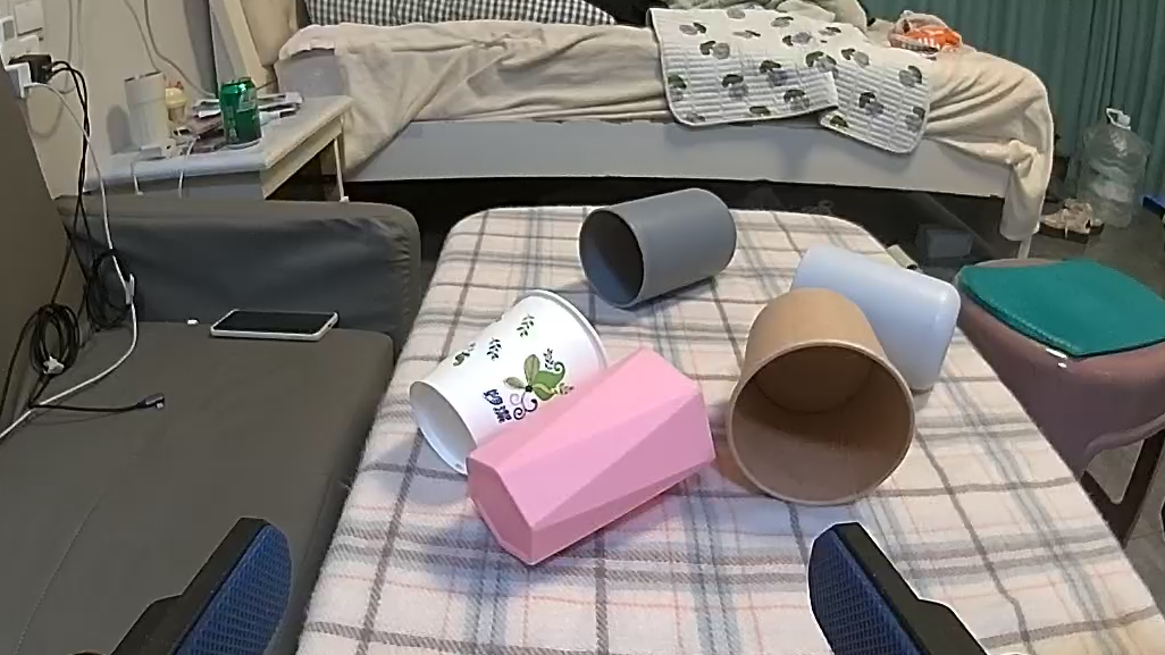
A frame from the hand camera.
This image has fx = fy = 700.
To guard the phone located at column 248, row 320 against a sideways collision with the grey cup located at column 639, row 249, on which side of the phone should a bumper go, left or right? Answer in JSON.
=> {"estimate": "right"}
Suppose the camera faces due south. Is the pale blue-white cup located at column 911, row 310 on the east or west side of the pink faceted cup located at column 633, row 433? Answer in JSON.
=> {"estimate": "west"}
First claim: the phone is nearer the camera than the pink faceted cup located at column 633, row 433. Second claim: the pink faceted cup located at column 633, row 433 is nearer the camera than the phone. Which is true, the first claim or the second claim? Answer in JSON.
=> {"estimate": "the second claim"}
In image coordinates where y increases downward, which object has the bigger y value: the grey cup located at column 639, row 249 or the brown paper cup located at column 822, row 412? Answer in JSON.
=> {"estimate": "the brown paper cup"}
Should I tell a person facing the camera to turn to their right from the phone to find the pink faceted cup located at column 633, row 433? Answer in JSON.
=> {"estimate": "no"}
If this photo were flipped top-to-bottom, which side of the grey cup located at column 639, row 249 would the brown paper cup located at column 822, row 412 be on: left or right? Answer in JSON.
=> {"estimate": "right"}
